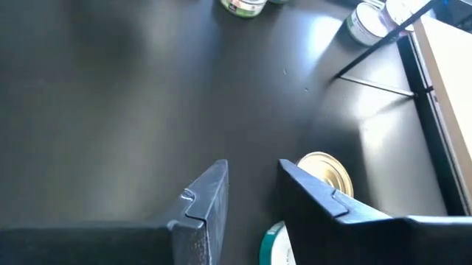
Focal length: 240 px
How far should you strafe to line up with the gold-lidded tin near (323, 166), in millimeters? right 101 mm
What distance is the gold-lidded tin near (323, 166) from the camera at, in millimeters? approx. 303 mm
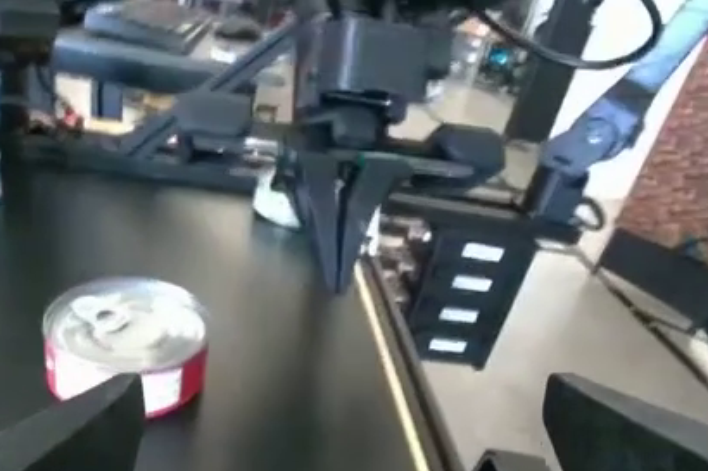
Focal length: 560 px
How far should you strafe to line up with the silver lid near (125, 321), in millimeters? left 97 mm
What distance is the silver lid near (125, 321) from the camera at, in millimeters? approx. 281 mm
